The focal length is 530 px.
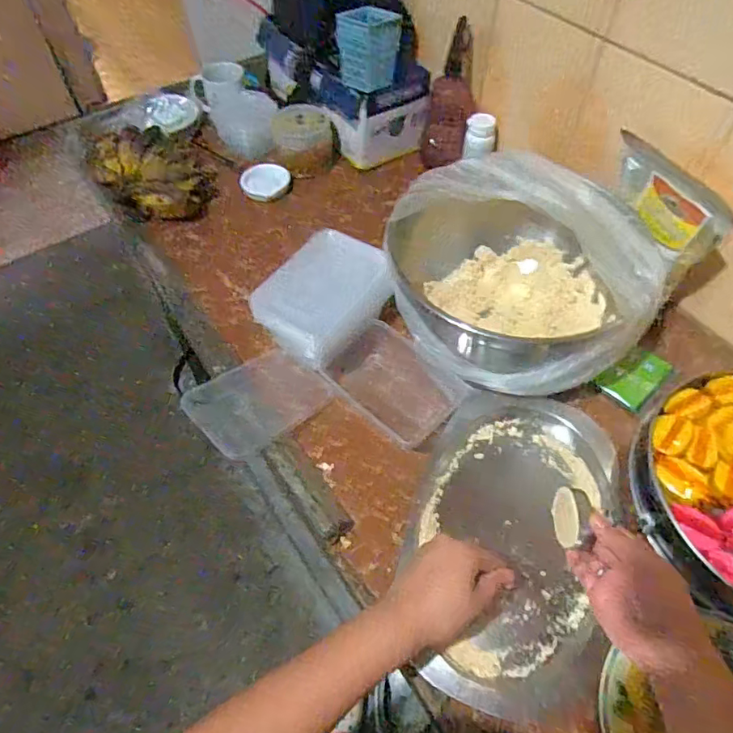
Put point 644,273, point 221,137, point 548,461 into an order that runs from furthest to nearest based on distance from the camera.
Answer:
point 221,137, point 548,461, point 644,273

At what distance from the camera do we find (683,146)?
0.64 metres

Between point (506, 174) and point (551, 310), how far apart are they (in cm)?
19.0

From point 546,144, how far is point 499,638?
685 millimetres

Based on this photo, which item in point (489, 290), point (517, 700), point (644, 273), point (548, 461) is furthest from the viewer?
point (489, 290)

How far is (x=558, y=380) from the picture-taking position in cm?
58.3

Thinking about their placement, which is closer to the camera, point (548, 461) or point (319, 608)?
point (319, 608)

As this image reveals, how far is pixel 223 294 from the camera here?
0.77 m

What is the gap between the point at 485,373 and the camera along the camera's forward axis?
24.55 inches

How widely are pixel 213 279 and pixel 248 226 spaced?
15.0 centimetres

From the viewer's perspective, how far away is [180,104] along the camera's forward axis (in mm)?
1043

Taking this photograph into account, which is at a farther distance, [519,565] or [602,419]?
[602,419]

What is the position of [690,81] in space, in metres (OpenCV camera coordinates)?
(0.372, -0.327, 0.604)

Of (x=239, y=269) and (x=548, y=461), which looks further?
(x=239, y=269)

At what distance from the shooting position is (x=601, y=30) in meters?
0.66

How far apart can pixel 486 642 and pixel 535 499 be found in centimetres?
16.8

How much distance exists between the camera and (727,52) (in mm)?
560

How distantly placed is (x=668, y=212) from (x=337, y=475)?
0.51 m

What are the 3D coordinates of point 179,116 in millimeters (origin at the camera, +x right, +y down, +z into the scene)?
(-365, -486, 1025)

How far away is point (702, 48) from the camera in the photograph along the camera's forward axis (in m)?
0.58

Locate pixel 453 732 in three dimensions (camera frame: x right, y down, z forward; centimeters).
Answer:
(8.0, 33.5, 48.2)

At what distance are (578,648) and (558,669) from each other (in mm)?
28

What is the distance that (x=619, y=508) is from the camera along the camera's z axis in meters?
0.59
